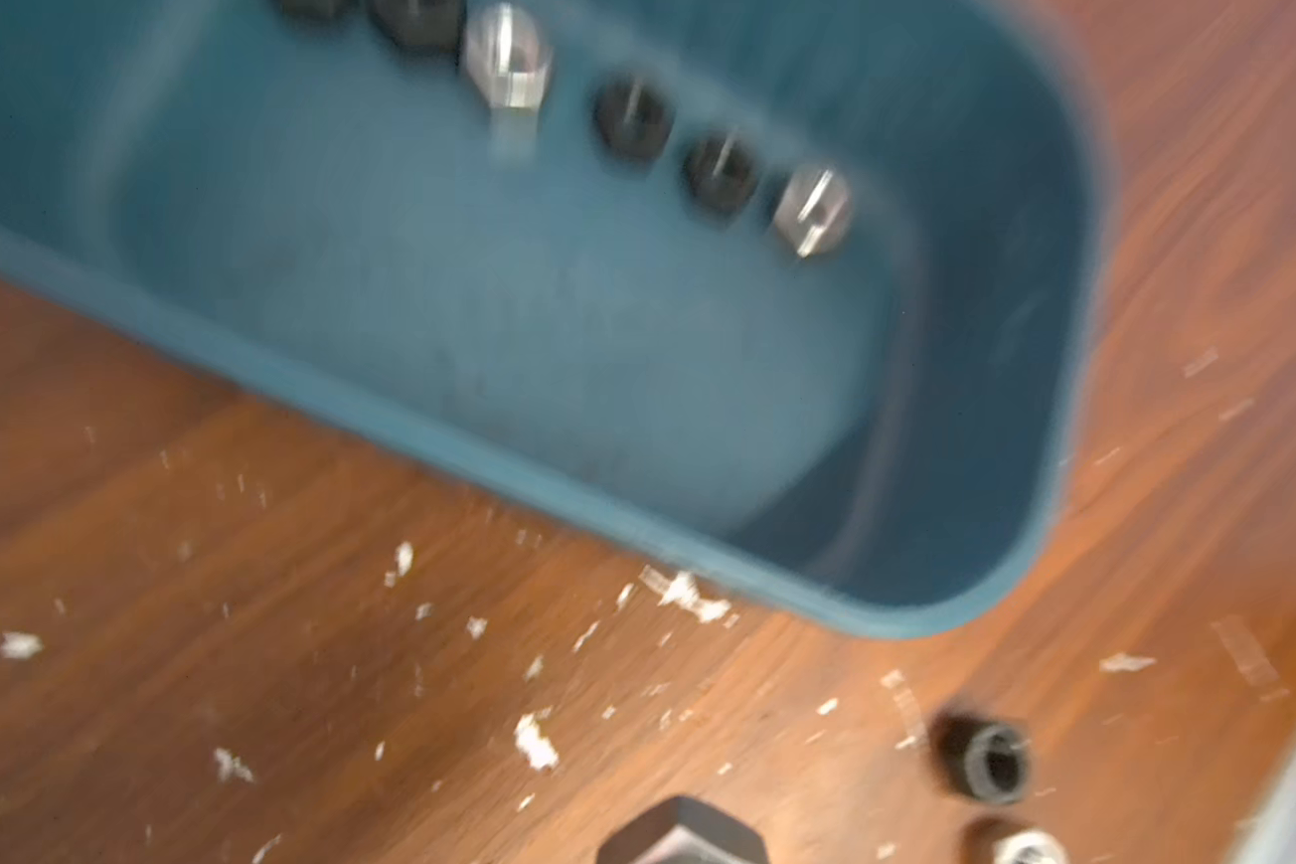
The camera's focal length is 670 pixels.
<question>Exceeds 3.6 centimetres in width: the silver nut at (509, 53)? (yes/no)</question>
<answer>No.</answer>
